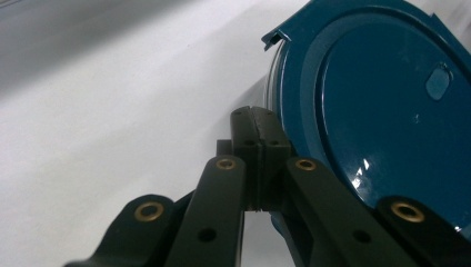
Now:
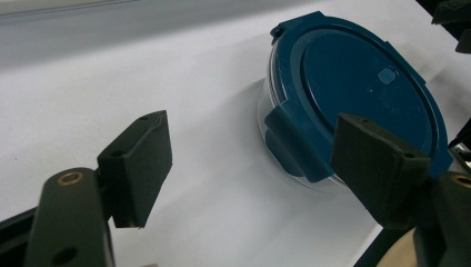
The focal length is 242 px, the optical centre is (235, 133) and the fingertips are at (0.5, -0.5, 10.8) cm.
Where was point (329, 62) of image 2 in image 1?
[357, 82]
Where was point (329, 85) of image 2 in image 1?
[359, 124]
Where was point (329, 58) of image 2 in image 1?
[356, 73]
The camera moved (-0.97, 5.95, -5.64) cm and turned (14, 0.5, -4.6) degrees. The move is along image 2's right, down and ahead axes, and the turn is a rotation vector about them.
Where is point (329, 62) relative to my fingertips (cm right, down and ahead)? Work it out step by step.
Same point in image 1: (357, 82)
Lens distortion: small
With the camera's turn undone = (357, 82) rotated by (-14, -0.5, 4.6) degrees = (354, 152)
Disparity in y = 152 - 62 = 90 px
Pixels from centre = 152 - 133 = 19 px
Depth = (focal length * move down - pixels from centre * move ahead) / disparity = (242 * 5.95 - 19 * (-5.64)) / 90 = (1439.9 - (-107.16)) / 90 = 1547.06 / 90 = 17.2 cm
Right of the camera = (x - centre x) * depth / focal length = (329 - 235) * 17.2 / 242 = 6.7 cm
Down from the camera = (y - centre y) * depth / focal length = (62 - 133) * 17.2 / 242 = -5.0 cm
From the fingertips = (right, down, depth) - fingertips = (6.7, -5.0, 17.2) - (0.5, -0.5, 10.8) = (6.2, -4.5, 6.4) cm
Between the fingers? no
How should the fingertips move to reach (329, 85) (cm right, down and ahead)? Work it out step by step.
Same point in image 1: (359, 124)
Lens distortion: small
With the camera's turn undone = (359, 124) rotated by (-14, -0.5, 4.6) degrees = (357, 194)
Disparity in y = 194 - 85 = 109 px
Pixels from centre = 194 - 133 = 61 px
Depth = (focal length * move down - pixels from centre * move ahead) / disparity = (242 * 5.95 - 61 * (-5.64)) / 109 = (1439.9 - (-344.04)) / 109 = 1783.94 / 109 = 16.4 cm
Right of the camera = (x - centre x) * depth / focal length = (329 - 235) * 16.4 / 242 = 6.4 cm
Down from the camera = (y - centre y) * depth / focal length = (85 - 133) * 16.4 / 242 = -3.3 cm
From the fingertips = (right, down, depth) - fingertips = (6.4, -3.3, 16.4) - (0.5, -0.5, 10.8) = (5.9, -2.8, 5.6) cm
Between the fingers? no
